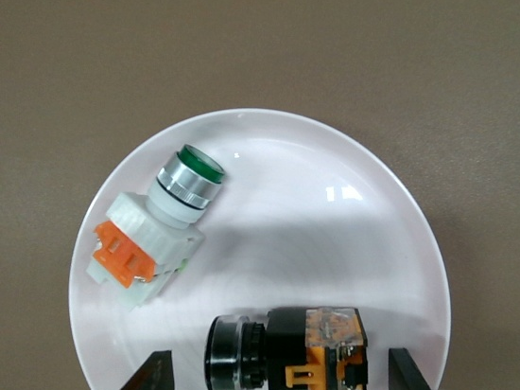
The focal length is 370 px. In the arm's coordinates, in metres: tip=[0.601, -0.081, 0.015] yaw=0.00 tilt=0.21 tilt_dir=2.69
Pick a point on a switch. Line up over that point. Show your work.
Switch: at (284, 365)
Spot straight below the gripper: (280, 356)
Gap right in the picture ≈ 0.005 m
Gap up in the picture ≈ 0.002 m
Picture right, in the arm's axes = (cos(yaw), sin(yaw)) = (cos(0.00), sin(0.00)) = (1.000, 0.000)
Picture up, in the arm's axes = (-sin(yaw), cos(yaw)) = (0.000, 1.000)
Move = gap right × picture right + gap up × picture up = 0.005 × (1.000, 0.000) + 0.002 × (0.000, 1.000) = (0.005, 0.002) m
Goal = tip + move = (0.601, -0.081) + (0.005, 0.002) = (0.606, -0.079) m
Length of the move = √(0.005² + 0.002²) = 0.005 m
Lined up already (within 0.02 m)? 0.005 < 0.02, so yes
